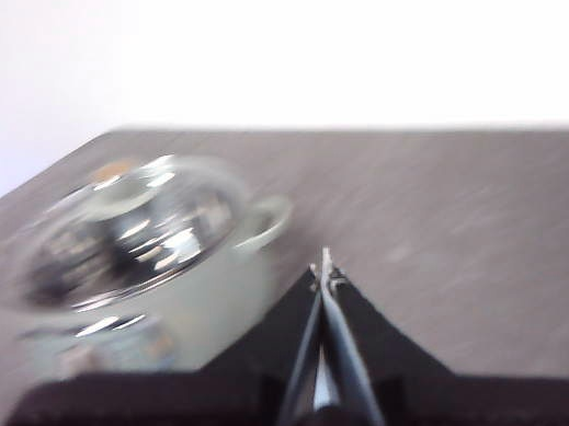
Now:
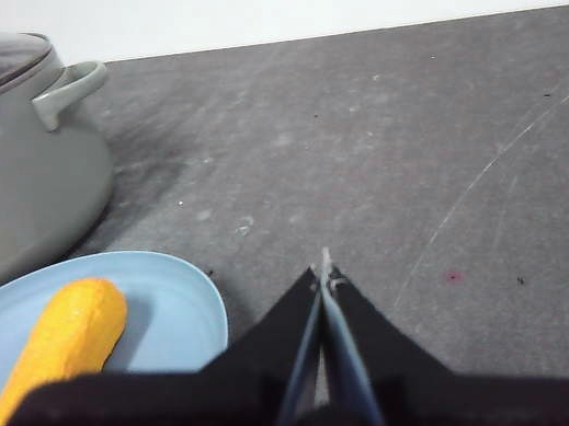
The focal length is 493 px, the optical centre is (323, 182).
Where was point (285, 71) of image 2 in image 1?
[400, 170]
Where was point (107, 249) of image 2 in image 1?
hidden
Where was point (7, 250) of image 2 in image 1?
[209, 354]
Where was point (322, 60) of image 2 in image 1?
[434, 161]
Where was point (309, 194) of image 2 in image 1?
[424, 322]
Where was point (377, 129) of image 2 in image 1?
[483, 259]
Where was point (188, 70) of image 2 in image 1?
[314, 152]
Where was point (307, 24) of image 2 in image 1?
[421, 118]
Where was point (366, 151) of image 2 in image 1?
[473, 283]
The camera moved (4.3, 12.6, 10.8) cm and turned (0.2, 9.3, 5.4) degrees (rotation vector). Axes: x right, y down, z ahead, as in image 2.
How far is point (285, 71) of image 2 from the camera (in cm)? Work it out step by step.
Same point in image 1: (400, 170)
Lens distortion: small
With the camera's turn undone = (400, 170) rotated by (-0.2, -9.3, -5.4) degrees = (318, 168)
Shift in y = 168 - 71 = 97 px
Pixels from centre = 168 - 182 = -14 px
Depth = (focal length * move down - pixels from centre * move ahead) / shift = (493 * 12.6 - (-14) * 10.8) / 97 = (6211.8 - (-151.2)) / 97 = 6363 / 97 = 65.6 cm
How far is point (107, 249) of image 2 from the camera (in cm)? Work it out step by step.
Same point in image 1: hidden, so can't triangulate
Estimated depth ~ 37.8 cm
